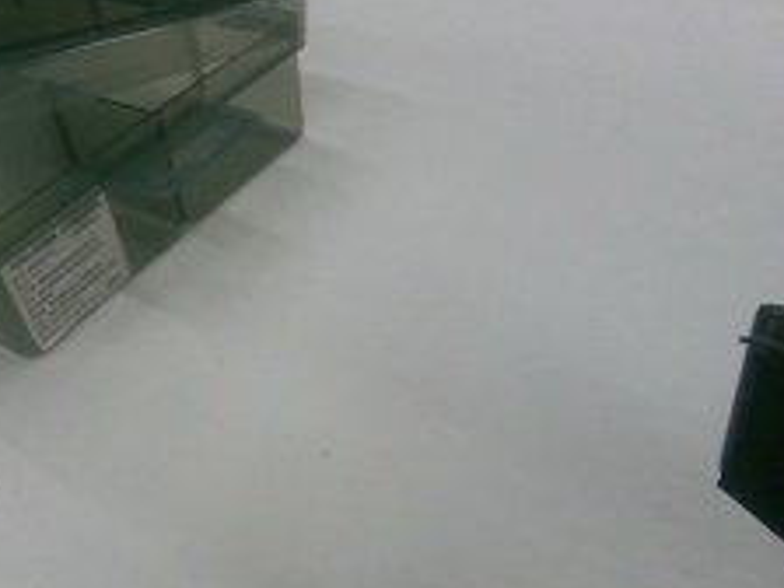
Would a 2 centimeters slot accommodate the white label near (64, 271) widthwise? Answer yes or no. No
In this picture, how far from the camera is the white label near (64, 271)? About 196 millimeters
